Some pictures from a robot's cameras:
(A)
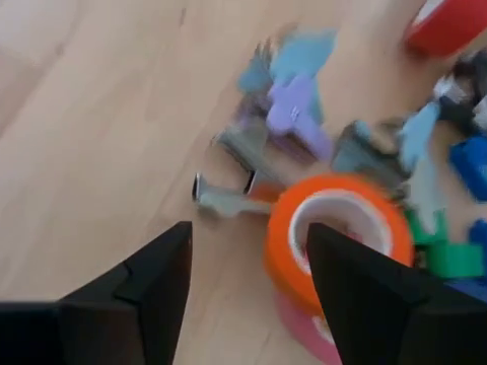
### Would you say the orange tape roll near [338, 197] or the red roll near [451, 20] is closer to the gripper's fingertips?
the orange tape roll

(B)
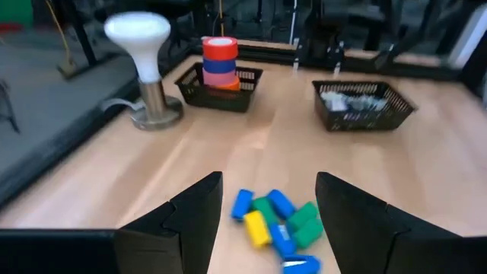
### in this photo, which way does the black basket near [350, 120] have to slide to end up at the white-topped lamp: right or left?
left

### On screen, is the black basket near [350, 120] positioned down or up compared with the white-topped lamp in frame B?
down

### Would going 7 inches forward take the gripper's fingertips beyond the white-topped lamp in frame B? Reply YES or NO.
NO

